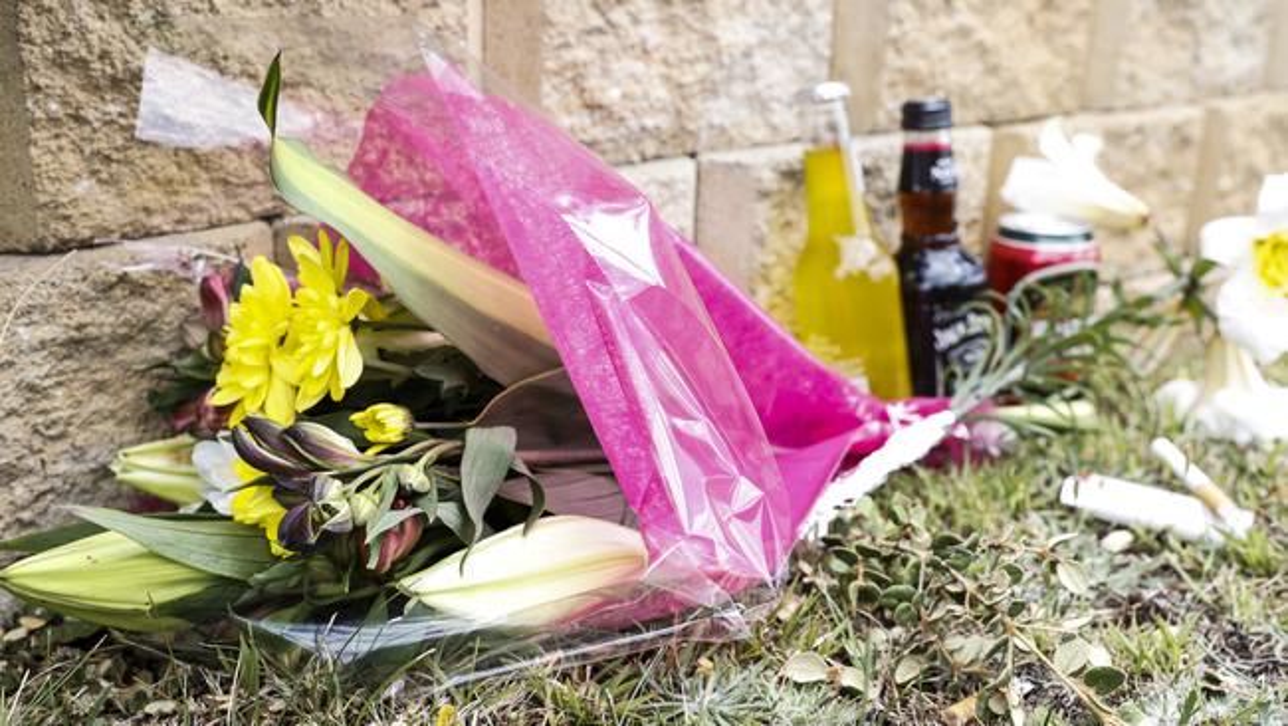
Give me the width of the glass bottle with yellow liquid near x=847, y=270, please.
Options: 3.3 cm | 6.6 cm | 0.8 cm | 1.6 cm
6.6 cm
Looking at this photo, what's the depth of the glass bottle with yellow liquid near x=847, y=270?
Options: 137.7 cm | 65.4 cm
137.7 cm
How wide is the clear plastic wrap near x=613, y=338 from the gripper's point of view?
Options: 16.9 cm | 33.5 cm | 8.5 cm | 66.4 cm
33.5 cm
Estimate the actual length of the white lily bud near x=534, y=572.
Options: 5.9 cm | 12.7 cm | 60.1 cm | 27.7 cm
12.7 cm
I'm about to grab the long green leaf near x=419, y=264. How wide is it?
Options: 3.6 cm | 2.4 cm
3.6 cm
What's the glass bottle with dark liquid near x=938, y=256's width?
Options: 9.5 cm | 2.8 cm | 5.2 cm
5.2 cm
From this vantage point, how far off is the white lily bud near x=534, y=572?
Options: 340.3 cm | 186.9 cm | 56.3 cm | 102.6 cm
102.6 cm
